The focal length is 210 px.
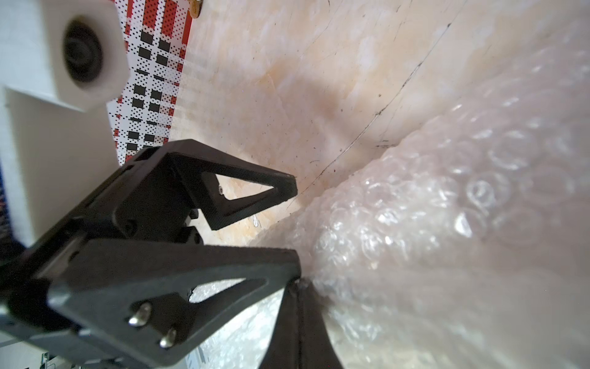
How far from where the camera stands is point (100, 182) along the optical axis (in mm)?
107

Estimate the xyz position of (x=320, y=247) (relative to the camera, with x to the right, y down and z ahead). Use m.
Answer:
(0.012, 0.030, 0.101)

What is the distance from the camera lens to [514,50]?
0.315ft

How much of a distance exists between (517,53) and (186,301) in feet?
0.63

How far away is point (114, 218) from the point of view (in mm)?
87

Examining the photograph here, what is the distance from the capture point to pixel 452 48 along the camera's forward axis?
114 mm

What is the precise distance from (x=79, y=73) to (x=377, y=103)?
14.8cm

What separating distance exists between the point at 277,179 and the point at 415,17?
0.418 ft

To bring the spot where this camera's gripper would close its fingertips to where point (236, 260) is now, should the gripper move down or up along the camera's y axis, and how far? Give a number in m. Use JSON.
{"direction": "up", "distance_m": 0.020}

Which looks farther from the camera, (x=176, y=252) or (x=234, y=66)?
(x=234, y=66)

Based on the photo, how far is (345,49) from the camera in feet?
0.53

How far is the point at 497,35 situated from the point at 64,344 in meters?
0.22

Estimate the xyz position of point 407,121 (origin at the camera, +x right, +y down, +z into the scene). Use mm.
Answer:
(68, -34, 127)

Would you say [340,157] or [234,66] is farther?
[234,66]

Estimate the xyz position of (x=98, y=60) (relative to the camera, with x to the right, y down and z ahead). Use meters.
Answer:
(-0.071, -0.041, 0.074)

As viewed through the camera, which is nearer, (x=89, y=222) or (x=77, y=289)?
(x=77, y=289)

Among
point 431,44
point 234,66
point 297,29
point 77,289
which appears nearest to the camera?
point 77,289

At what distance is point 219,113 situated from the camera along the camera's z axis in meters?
0.32

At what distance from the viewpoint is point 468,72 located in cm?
10.8

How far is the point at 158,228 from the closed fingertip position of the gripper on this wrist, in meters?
0.08

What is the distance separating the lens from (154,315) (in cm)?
8.6

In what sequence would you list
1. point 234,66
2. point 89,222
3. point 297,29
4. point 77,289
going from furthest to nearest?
point 234,66 → point 297,29 → point 89,222 → point 77,289

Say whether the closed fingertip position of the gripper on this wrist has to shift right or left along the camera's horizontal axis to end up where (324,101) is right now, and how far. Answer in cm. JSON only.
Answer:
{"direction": "right", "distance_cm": 2.4}

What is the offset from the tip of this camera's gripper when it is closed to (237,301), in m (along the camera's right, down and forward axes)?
(-0.028, 0.003, 0.004)

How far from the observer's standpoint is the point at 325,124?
0.562 ft

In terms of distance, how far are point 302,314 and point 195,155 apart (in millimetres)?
104
